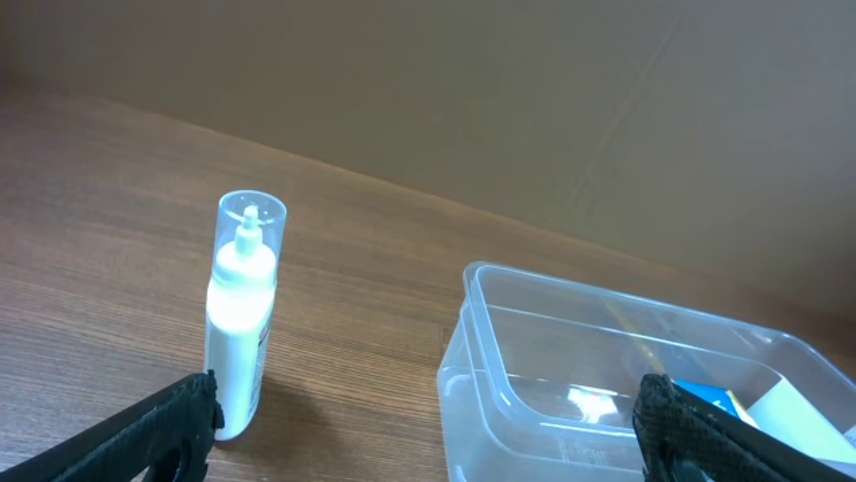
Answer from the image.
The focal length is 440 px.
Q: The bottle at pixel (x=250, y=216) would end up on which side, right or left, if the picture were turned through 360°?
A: Left
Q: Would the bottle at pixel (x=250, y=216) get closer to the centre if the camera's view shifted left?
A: Yes
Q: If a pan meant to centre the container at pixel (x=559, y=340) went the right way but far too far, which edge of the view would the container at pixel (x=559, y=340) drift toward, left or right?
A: Left
